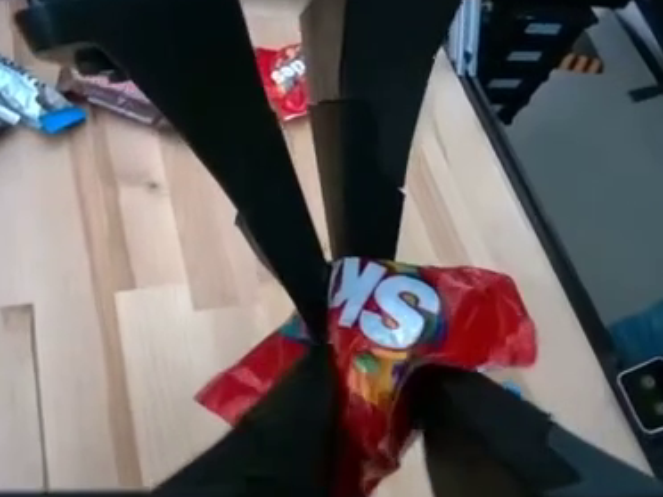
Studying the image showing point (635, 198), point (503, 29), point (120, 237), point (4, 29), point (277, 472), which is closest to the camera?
point (277, 472)

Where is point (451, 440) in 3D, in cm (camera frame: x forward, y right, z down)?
(7.9, 1.7, 2.7)

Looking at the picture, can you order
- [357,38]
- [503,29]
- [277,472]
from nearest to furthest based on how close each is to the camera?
1. [277,472]
2. [357,38]
3. [503,29]

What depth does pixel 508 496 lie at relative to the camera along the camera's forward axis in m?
0.061

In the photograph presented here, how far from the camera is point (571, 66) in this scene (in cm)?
214.9

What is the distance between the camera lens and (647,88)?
7.302 ft

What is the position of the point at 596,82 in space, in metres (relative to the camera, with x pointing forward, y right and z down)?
(2.144, 0.972, -0.607)

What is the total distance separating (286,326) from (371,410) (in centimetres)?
3.8

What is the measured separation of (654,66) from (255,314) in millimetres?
2457

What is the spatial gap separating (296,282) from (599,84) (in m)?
2.344

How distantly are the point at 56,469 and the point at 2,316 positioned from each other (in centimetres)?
9.1

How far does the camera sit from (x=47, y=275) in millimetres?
333

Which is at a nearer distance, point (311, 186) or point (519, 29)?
point (311, 186)

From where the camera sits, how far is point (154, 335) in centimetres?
33.3

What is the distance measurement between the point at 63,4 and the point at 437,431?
0.078 metres

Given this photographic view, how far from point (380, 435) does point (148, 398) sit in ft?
0.851

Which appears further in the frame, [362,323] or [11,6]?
[11,6]

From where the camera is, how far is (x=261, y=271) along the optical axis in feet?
1.228

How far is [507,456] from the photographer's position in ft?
0.210

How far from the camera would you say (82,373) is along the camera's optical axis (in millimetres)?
311

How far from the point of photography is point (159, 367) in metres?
0.325

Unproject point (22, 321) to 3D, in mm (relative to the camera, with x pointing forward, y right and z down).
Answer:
(316, -172, 41)

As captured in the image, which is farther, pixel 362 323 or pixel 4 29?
pixel 4 29
